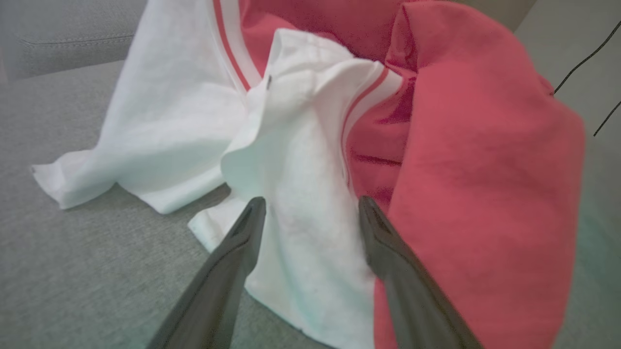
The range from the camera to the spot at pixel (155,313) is 3.4 in.
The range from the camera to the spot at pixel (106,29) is 12.1 in.
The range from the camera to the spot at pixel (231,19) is 4.6 in.
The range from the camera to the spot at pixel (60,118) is 5.5 in.
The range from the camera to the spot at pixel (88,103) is 6.0 in.
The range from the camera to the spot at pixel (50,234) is 3.8 in.
